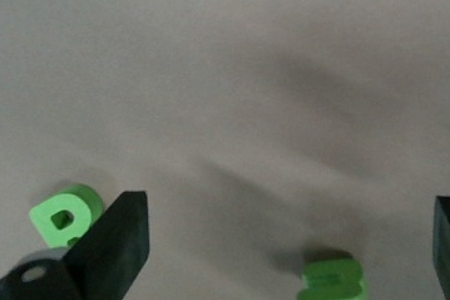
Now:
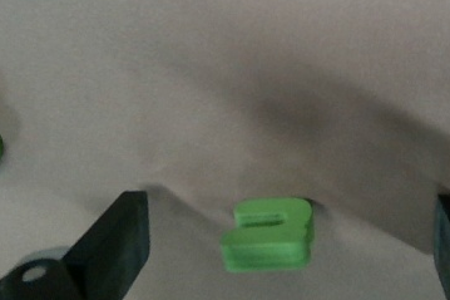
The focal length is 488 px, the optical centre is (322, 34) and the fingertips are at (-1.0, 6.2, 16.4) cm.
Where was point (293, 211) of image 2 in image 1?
[347, 271]
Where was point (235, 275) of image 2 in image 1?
out of view
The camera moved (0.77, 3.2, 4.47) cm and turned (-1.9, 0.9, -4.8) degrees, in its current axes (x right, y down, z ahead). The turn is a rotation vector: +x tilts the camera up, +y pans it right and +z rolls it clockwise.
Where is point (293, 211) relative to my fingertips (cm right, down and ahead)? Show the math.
Match in image 1: (347, 271)
Lens distortion: small
Corrected for the turn = (347, 271) rotated by (1.9, -0.9, 4.8) degrees = (320, 252)
Shift in y = 252 − 211 = 41 px
Pixels from centre = 252 − 34 = 218 px
Depth = (focal length × move down − pixels from centre × move ahead) / shift = (488 × 3.2 − 218 × 4.47) / 41 = (1561.6 − 974.46) / 41 = 587.14 / 41 = 14.3 cm
Right of the camera = (x − centre x) × depth / focal length = (293 − 322) × 14.3 / 488 = -0.8 cm
Down from the camera = (y − centre y) × depth / focal length = (211 − 34) × 14.3 / 488 = 5.2 cm
From the fingertips = (right, down, depth) − fingertips = (-0.8, 5.2, 14.3) − (-1.0, 6.2, 16.4) = (0.2, -1.0, -2.1) cm
Is that point where the fingertips would close? maybe
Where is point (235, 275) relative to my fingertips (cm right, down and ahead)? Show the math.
Match in image 1: out of view, so can't triangulate
Estimated depth ≈ 15.5 cm
Right of the camera = (x − centre x) × depth / focal length = (235 − 322) × 15.5 / 488 = -2.8 cm
Down from the camera = (y − centre y) × depth / focal length = (275 − 34) × 15.5 / 488 = 7.7 cm
From the fingertips = (right, down, depth) − fingertips = (-2.8, 7.7, 15.5) − (-1.0, 6.2, 16.4) = (-1.8, 1.5, -0.9) cm
Is that point where the fingertips would close? maybe
